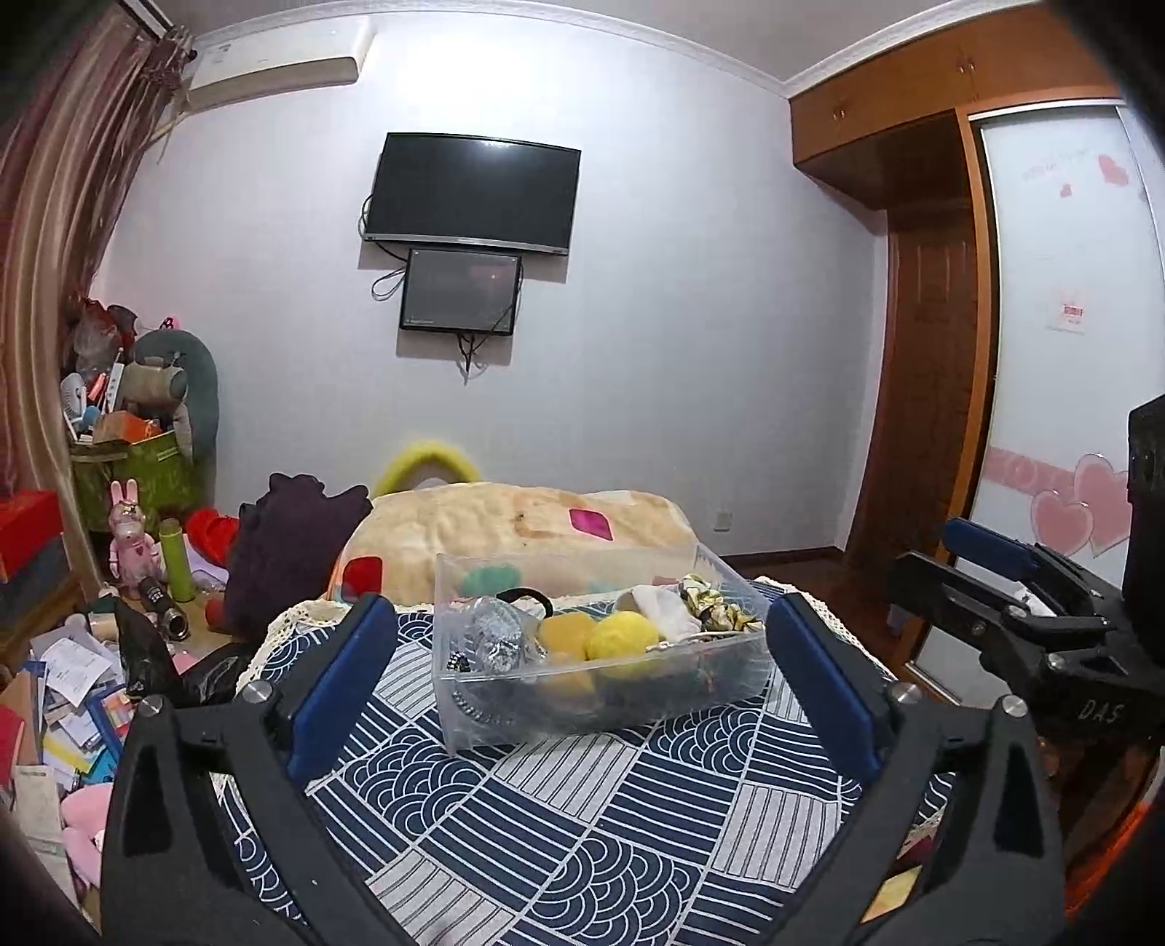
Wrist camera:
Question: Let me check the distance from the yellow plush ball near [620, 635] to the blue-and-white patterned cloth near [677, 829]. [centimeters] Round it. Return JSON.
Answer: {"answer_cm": 13}

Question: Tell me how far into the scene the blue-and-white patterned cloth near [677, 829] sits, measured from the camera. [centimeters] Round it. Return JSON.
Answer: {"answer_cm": 19}

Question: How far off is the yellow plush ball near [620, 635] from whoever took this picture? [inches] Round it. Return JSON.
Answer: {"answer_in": 11}

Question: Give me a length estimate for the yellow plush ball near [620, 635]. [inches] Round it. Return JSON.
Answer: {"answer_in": 2}

